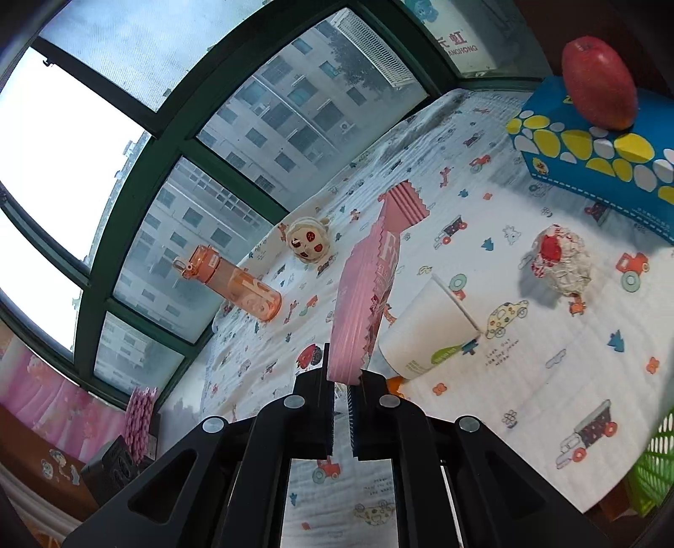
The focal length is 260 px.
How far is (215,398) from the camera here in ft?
1.814

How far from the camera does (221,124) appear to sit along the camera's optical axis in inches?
20.33

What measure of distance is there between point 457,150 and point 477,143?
4.4 centimetres

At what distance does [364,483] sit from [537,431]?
0.174 metres

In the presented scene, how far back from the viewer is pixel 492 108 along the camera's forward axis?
0.370 m

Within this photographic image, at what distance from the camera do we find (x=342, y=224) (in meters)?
0.544

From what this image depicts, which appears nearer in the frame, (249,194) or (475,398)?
(475,398)

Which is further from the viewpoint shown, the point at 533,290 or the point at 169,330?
the point at 169,330

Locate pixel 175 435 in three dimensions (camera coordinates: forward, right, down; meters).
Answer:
(0.673, -0.565, 0.519)

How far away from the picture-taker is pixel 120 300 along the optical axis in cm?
68.4

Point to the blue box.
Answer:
[598, 160]

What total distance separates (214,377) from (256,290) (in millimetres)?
310

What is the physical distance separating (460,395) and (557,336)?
0.102 m

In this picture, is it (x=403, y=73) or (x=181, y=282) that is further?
(x=181, y=282)

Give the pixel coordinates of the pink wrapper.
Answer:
(367, 287)

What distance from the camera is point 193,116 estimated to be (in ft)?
1.501

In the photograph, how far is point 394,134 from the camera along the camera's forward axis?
586 millimetres

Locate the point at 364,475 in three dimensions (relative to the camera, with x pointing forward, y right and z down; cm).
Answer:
(21.5, 2.8, 19.3)

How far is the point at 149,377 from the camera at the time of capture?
2.935ft
